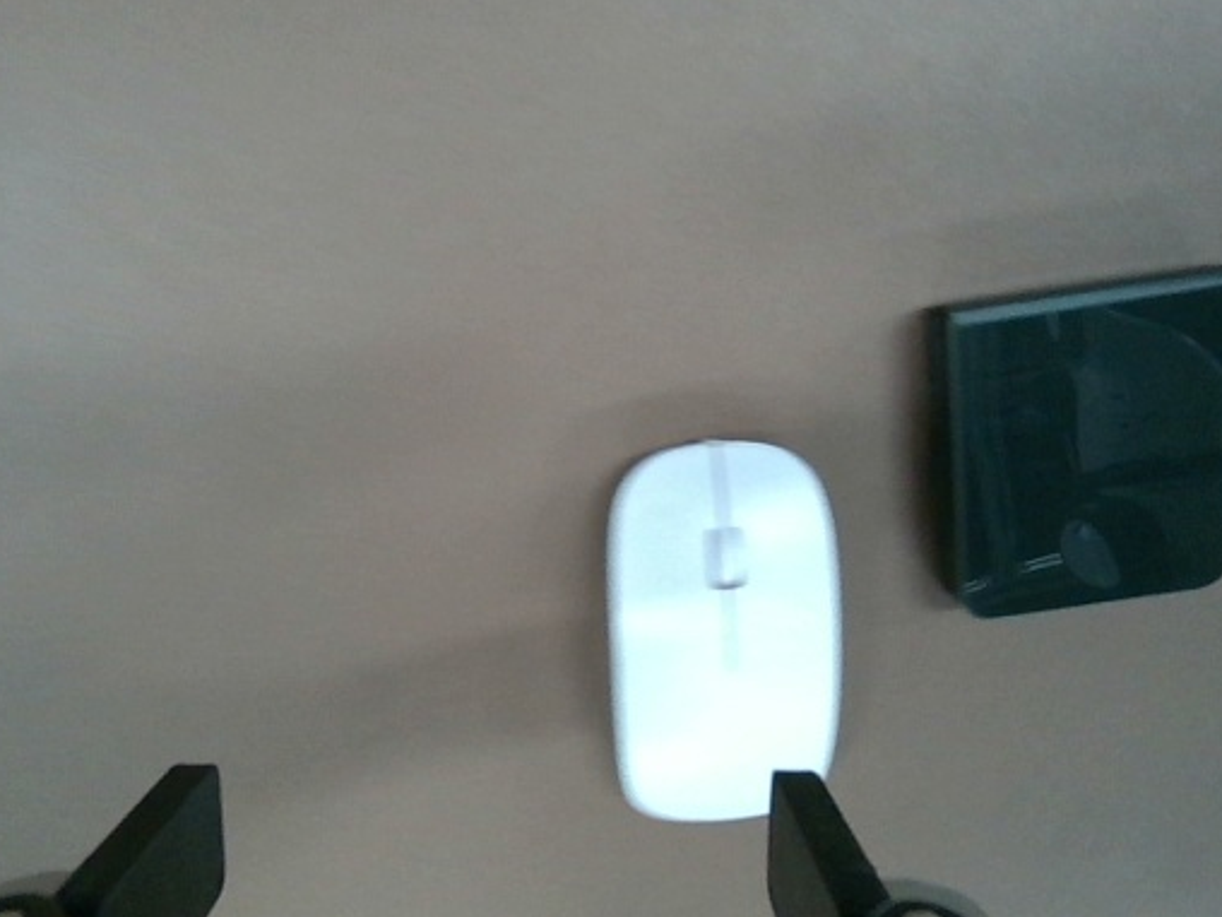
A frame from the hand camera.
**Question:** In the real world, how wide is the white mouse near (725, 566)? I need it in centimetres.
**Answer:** 5.7 centimetres.

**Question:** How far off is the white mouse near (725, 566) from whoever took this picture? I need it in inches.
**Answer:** 9.0 inches.

